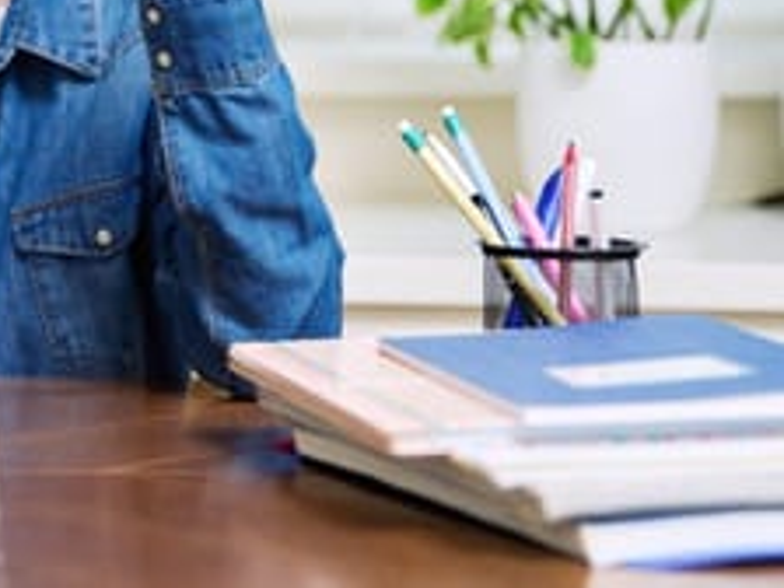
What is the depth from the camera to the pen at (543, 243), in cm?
212.3
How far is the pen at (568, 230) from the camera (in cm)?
216.9
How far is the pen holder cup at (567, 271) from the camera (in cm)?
208.6
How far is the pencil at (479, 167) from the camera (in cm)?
216.4
